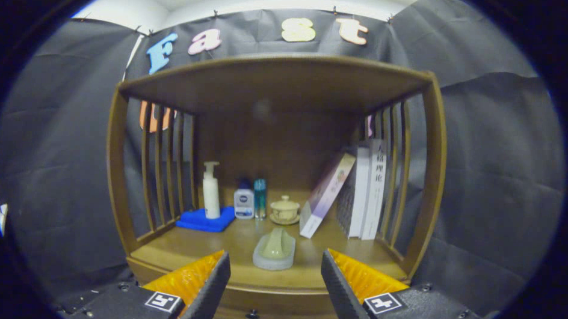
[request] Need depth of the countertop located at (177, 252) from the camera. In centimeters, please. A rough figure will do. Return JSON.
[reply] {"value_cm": 31}
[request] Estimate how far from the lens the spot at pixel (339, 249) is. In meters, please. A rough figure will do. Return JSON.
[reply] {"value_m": 0.37}
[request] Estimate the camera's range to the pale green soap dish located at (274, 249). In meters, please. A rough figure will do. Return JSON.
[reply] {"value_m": 0.31}
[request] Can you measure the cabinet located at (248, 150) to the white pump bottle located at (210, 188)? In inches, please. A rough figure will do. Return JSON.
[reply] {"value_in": 7}
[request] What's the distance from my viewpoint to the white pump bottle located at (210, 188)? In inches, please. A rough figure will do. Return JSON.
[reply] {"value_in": 20}
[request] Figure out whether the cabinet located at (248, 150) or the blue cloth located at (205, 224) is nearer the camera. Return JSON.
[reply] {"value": "blue cloth"}
